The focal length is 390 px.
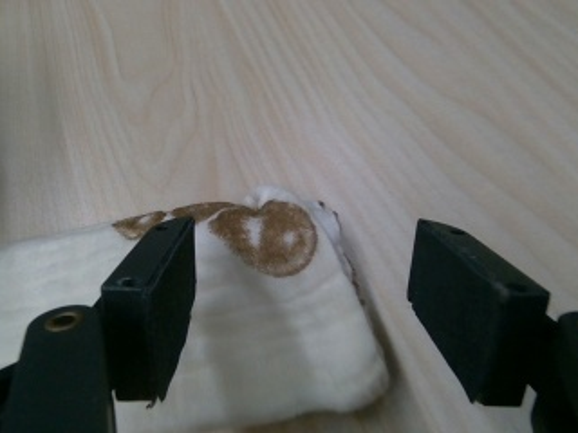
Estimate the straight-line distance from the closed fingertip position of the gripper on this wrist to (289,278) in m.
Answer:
0.019

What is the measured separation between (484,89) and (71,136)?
18.5 centimetres

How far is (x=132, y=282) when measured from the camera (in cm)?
6.6

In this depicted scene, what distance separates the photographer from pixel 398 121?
16.7 centimetres

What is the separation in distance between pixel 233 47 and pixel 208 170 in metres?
0.074

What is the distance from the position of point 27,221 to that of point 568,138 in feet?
0.716

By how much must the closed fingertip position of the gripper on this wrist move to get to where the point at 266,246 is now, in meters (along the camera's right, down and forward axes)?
(-0.009, 0.003, 0.017)

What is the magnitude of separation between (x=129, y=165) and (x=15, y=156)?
0.185 ft

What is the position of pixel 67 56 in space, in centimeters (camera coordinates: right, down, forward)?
(-11.7, -8.5, 19.9)

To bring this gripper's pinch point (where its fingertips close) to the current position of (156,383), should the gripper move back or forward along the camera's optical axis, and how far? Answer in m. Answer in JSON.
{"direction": "back", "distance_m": 0.046}

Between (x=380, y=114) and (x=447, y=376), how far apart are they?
10.4 cm

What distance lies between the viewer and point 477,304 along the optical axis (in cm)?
7.3

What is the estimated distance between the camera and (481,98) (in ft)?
0.563

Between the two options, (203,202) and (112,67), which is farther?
(112,67)

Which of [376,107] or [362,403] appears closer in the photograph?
[362,403]

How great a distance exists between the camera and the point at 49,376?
0.167ft

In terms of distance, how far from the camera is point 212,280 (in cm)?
12.2

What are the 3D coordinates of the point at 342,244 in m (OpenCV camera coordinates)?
(0.019, 0.010, 0.141)

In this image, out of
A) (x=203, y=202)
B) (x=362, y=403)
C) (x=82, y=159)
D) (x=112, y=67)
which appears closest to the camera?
(x=362, y=403)

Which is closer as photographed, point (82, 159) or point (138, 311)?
point (138, 311)

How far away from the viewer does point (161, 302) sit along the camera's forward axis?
69 mm

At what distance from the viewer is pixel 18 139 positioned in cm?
17.4

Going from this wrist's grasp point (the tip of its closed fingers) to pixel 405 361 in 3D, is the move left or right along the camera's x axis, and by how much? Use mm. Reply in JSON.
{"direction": "right", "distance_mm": 34}

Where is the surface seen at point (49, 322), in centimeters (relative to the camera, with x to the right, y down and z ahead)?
(-3.9, 1.7, 6.2)

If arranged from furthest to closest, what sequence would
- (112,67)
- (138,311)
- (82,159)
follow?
(112,67) → (82,159) → (138,311)

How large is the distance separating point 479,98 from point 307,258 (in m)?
0.108

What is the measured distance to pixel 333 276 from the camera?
0.126 meters
